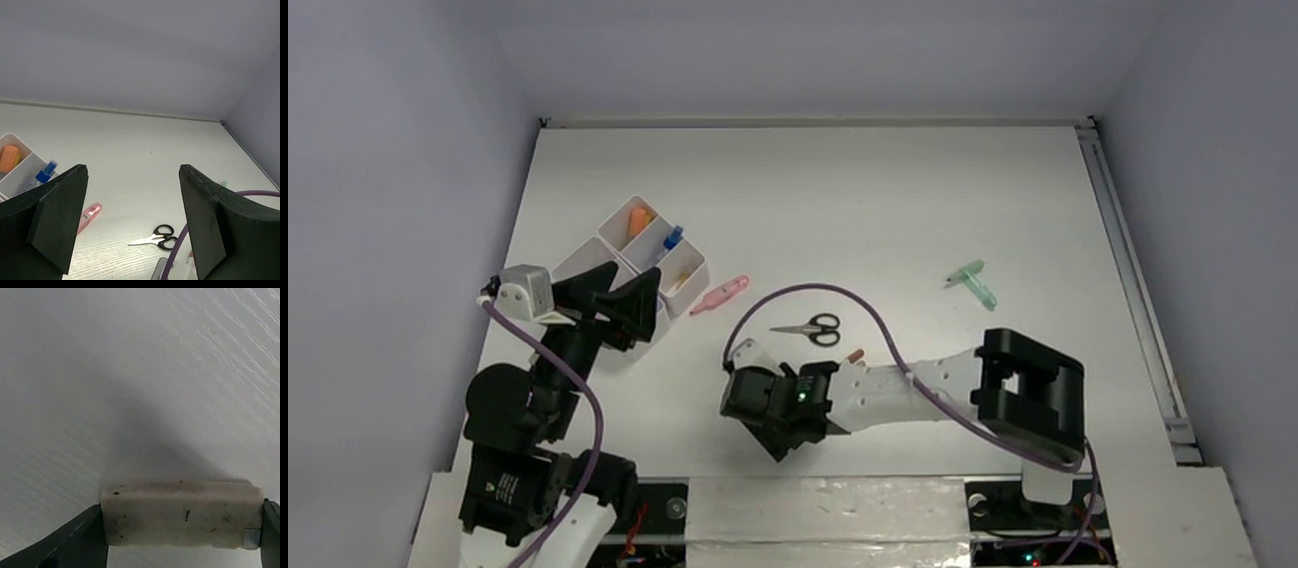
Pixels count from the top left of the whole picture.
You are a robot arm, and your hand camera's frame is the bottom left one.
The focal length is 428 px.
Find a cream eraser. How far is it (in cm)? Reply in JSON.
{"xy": [183, 512], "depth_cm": 13.9}
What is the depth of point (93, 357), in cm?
12.8
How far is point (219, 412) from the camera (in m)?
0.140
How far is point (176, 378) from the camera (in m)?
0.134
